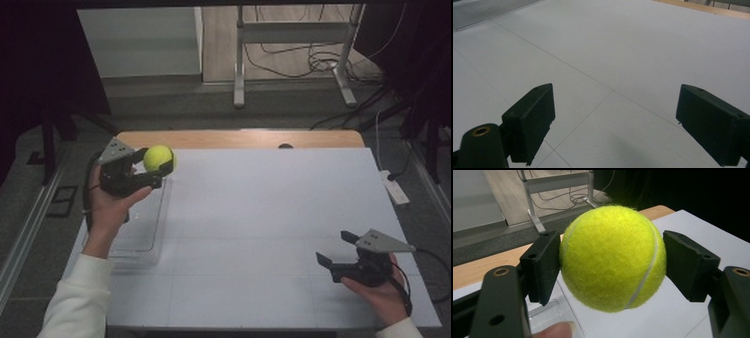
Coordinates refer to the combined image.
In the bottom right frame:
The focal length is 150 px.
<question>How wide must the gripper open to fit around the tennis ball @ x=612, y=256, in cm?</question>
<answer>Best guess: 6.7 centimeters.</answer>
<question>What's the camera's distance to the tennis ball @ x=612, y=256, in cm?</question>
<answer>Roughly 8.4 centimeters from the viewpoint.</answer>
